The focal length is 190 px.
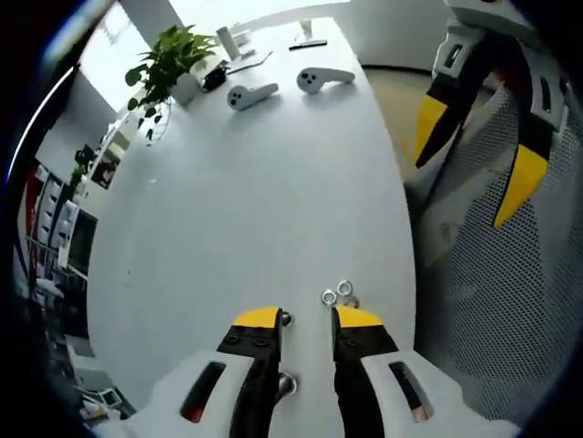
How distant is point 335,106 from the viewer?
1.072 ft

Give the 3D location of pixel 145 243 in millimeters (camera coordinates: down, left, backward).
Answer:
(48, 365, -333)

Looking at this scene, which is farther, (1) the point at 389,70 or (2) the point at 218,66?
(1) the point at 389,70

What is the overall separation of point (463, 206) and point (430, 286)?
0.336 feet

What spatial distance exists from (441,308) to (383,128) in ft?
0.938

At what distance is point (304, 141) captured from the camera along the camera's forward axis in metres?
0.308

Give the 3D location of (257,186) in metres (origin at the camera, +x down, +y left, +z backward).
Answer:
(-0.057, 0.073, -0.296)

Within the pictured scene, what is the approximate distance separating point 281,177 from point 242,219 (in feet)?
0.287

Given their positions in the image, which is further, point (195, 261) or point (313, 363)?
point (195, 261)

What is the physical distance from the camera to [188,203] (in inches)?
12.94

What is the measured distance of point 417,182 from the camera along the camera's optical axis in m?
0.219

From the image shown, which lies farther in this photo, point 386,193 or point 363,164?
point 363,164

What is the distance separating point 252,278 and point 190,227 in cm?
16.2

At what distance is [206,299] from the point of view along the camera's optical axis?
24.9 centimetres

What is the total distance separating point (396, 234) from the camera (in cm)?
21.8

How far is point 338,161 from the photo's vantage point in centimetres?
27.7

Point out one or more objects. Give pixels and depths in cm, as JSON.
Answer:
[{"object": "washers", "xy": [336, 293], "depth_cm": 21.3}]

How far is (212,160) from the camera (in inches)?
13.98
